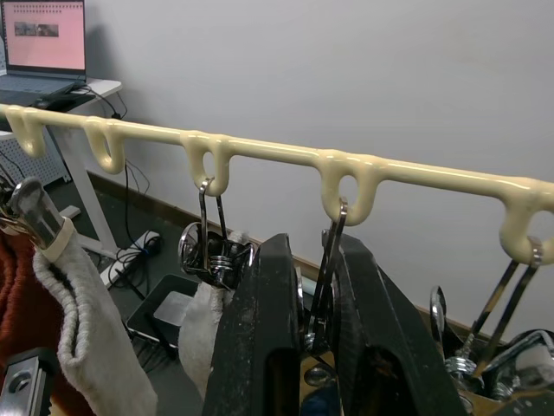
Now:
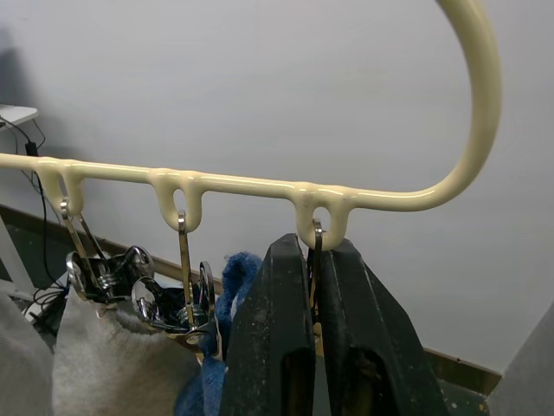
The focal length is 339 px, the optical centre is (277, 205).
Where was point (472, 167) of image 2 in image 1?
moved
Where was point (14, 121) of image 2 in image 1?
[102, 94]
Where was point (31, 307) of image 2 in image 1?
[115, 264]
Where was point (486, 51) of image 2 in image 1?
out of view
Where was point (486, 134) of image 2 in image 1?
moved
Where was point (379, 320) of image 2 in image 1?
on the gripper
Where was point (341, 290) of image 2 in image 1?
on the gripper
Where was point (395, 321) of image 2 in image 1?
on the gripper
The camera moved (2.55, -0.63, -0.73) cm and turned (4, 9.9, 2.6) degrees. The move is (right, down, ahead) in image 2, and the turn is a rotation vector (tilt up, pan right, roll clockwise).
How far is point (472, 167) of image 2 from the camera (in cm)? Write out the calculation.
In image 1: it moved, so can't triangulate
Depth by eye ≈ 7.2 cm
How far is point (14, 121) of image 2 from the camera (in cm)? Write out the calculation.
In image 1: (102, 94)
Lens distortion: too large to triangulate
Depth by eye ≈ 86.0 cm
